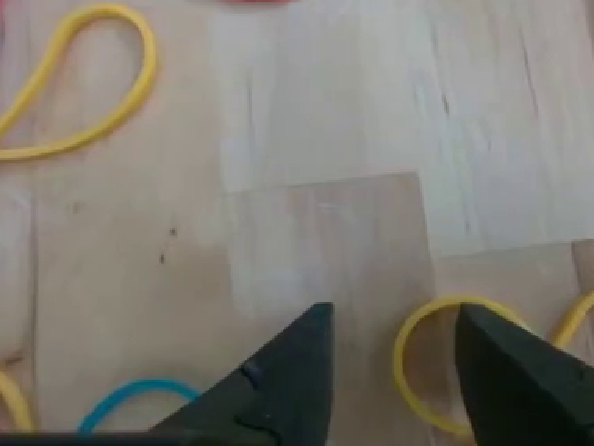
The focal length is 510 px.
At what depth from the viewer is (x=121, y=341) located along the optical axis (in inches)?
4.48

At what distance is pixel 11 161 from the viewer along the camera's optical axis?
124 mm

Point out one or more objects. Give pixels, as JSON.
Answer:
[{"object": "yellow rubber band", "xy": [402, 362]}]

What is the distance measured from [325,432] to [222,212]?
0.052 metres

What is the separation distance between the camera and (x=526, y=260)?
103 mm

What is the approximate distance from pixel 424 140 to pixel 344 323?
43mm

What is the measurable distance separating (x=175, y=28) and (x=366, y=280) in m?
0.073

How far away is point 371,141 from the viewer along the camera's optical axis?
112 millimetres

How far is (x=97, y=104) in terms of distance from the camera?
123 mm

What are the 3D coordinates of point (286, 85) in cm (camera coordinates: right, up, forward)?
(-0.2, 3.1, 11.7)

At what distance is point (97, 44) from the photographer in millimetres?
126

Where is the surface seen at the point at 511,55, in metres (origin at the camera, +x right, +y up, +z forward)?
(0.048, 0.038, 0.111)

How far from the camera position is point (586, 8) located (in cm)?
11.0

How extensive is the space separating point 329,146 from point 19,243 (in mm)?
72

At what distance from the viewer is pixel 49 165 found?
12.3 cm
